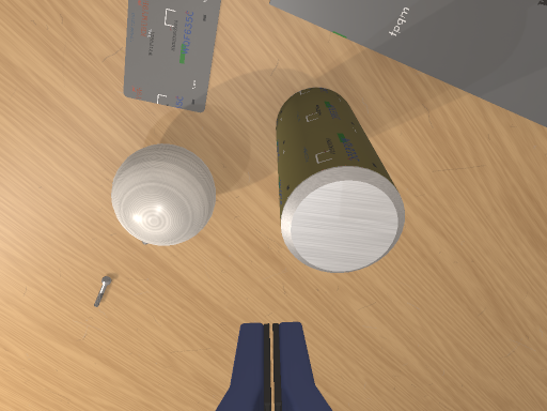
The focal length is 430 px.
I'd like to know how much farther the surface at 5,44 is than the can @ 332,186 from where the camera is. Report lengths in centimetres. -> That's about 9.9cm.
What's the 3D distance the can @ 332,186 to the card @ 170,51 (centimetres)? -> Approximately 16.2cm.
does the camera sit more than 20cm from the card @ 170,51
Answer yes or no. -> yes
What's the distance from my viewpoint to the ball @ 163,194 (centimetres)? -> Roughly 25.4cm.
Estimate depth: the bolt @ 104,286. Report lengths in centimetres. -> Estimated at 35.9cm.
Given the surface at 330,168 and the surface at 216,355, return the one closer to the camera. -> The surface at 330,168 is closest.
